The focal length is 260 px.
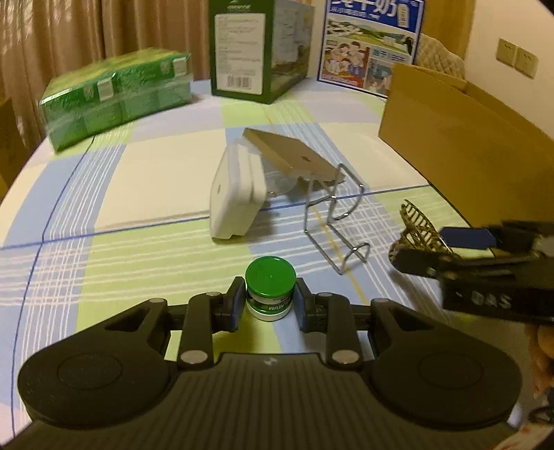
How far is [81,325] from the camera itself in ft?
0.470

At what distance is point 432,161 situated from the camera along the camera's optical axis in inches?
10.96

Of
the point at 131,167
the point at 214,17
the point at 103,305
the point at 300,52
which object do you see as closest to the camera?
the point at 103,305

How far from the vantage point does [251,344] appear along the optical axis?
0.152 meters

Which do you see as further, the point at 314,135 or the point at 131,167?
the point at 314,135

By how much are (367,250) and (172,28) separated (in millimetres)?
1373

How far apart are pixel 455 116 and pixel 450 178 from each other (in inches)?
2.98

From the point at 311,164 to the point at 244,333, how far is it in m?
0.175

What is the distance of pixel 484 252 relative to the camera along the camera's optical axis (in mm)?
213

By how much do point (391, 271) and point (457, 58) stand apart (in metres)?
0.876

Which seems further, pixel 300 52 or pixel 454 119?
pixel 300 52

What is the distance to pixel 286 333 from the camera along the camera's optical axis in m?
0.158

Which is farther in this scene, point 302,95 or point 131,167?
point 302,95

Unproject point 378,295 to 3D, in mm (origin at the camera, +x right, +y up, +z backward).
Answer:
(83, -57, -181)

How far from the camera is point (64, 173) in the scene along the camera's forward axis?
267mm

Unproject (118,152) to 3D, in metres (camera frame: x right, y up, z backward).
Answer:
(-0.208, 0.093, -0.303)

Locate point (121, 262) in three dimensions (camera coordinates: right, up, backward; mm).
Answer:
(-124, -35, -187)

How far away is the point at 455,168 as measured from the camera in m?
0.245

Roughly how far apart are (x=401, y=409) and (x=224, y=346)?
0.130 m

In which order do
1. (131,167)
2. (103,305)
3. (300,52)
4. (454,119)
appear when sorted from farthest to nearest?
(300,52) > (131,167) > (454,119) > (103,305)

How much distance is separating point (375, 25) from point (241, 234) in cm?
55.7

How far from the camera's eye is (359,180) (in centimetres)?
28.1

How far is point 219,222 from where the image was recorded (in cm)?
19.3
